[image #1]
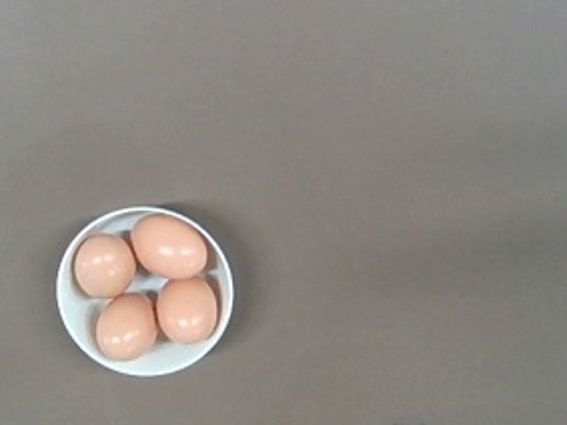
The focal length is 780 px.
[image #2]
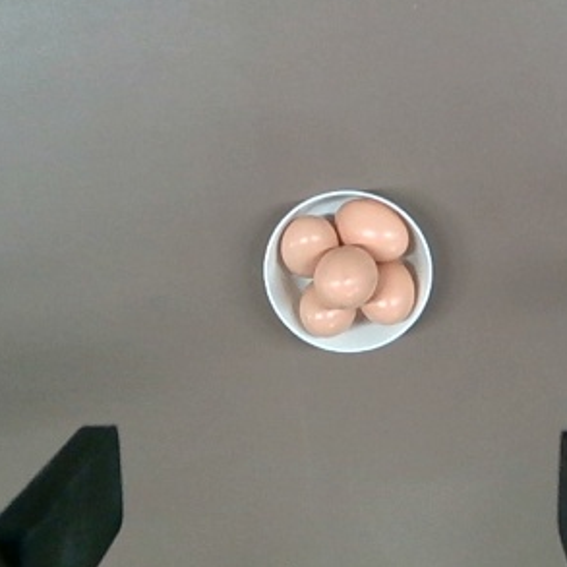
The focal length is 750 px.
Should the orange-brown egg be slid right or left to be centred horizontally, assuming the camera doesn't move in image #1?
right
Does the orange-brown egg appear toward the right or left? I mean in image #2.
right
